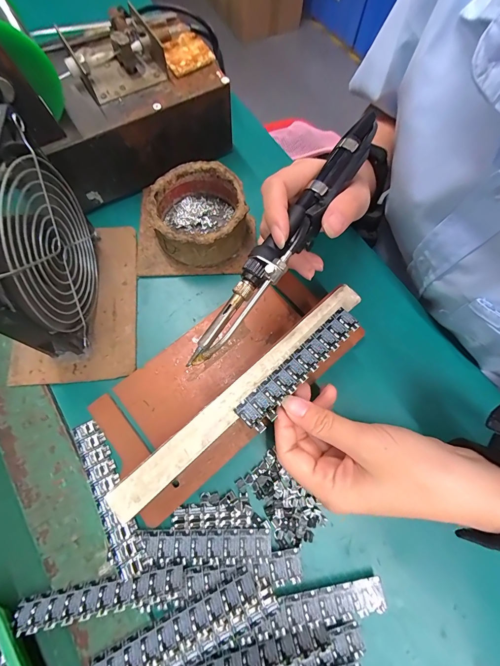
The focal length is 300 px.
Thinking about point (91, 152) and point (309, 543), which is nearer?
point (309, 543)

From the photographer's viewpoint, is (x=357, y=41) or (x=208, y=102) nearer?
(x=208, y=102)

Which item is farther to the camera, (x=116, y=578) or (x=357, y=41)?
(x=357, y=41)

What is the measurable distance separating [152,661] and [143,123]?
0.376 metres

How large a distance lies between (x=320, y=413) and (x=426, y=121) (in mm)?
218

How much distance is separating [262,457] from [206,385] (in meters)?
0.070

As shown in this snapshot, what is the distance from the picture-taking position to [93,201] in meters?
0.285

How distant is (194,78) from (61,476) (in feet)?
1.108

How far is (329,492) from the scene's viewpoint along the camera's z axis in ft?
0.584

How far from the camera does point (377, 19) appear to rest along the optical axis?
1394 millimetres

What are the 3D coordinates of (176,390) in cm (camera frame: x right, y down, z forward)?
(-5.8, 4.5, 23.9)

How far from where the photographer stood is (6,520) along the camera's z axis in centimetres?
21.8

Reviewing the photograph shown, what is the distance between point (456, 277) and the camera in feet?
0.718

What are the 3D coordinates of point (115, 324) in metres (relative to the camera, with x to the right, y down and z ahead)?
(-0.115, -0.007, 0.259)

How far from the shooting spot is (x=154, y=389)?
0.239 metres

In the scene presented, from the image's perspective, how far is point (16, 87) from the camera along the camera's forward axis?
7.64 inches

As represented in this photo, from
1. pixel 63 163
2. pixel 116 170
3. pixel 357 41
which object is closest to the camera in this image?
pixel 63 163

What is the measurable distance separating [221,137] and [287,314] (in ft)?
0.634

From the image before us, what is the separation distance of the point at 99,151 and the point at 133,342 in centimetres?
16.0

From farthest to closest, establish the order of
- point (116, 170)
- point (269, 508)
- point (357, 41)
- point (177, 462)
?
point (357, 41)
point (116, 170)
point (269, 508)
point (177, 462)

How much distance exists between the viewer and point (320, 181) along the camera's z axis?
203 mm

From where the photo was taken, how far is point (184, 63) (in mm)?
257

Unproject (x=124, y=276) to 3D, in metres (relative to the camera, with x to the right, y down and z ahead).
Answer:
(-0.113, -0.051, 0.273)
